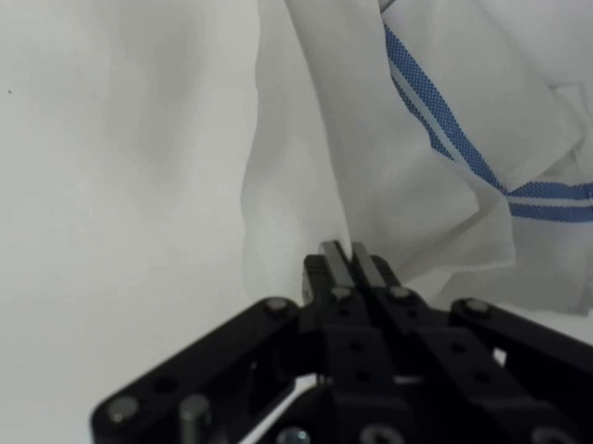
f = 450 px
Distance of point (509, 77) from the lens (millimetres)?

270

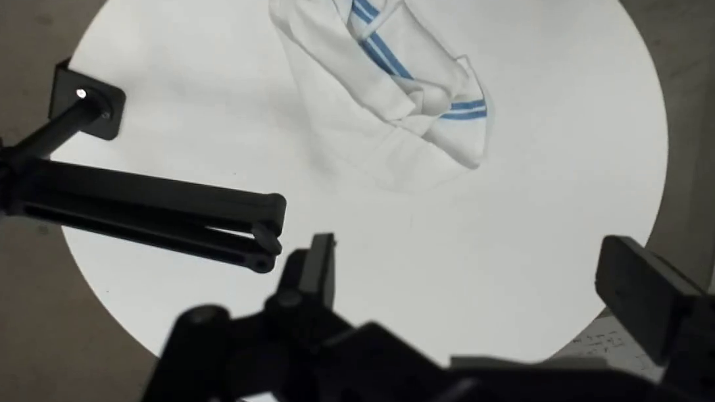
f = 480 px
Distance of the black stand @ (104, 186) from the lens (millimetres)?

479

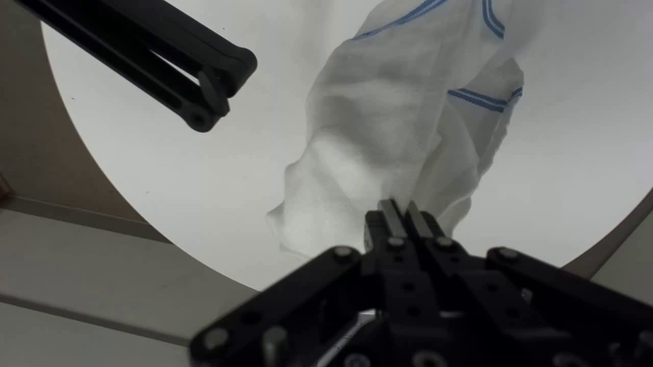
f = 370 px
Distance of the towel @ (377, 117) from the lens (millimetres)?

185

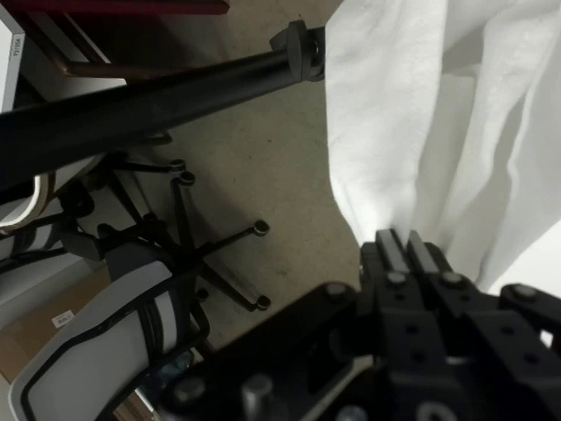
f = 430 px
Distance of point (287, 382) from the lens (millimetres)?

98

